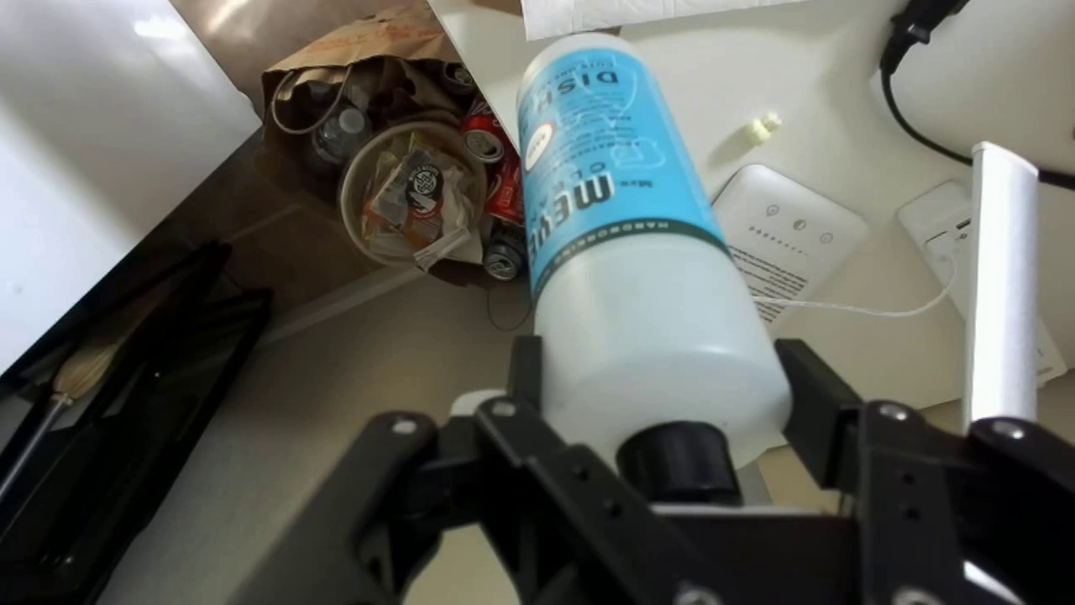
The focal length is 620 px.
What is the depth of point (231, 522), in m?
1.001
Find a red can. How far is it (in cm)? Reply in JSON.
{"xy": [487, 139], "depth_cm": 78.7}
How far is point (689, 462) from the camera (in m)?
0.128
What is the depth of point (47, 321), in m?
0.669
